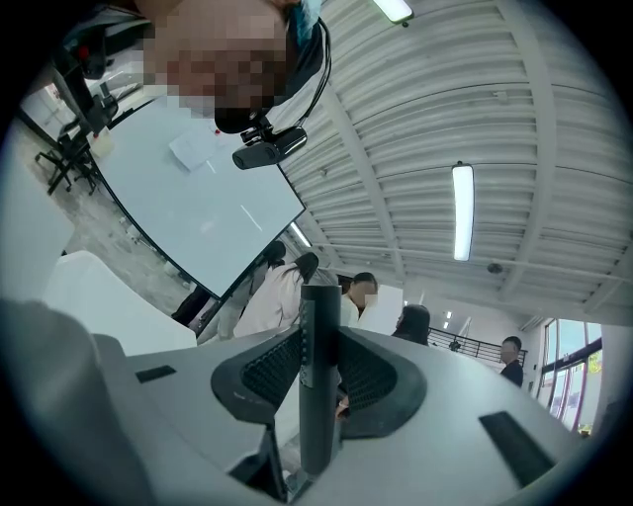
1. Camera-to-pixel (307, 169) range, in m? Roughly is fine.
About 2.3 metres.
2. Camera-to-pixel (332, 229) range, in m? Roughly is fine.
About 3.2 metres.
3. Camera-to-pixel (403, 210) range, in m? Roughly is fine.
About 1.9 metres.
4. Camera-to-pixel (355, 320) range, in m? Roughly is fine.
About 0.8 metres.
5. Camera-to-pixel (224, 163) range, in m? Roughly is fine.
About 0.7 metres.
